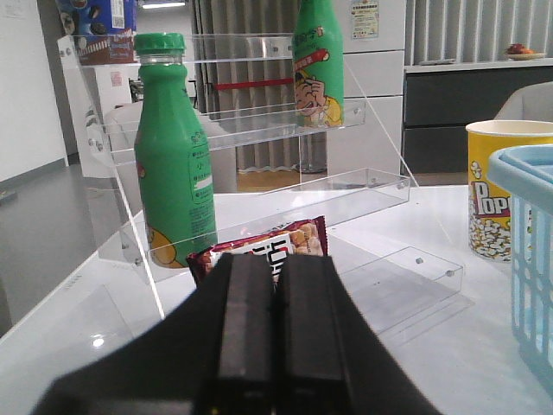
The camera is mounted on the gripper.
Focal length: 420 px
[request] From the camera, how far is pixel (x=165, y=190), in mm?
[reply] The camera is 369 mm from pixel (x=165, y=190).
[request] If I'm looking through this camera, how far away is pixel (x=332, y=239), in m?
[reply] I'd estimate 0.684 m.
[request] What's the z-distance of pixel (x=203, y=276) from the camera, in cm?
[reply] 35.2 cm from the camera.
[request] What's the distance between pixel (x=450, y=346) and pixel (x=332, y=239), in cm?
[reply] Roughly 28.6 cm in a straight line.
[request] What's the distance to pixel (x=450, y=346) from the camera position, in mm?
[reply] Depth: 419 mm.
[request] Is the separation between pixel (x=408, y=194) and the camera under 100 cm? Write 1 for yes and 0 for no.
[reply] 1
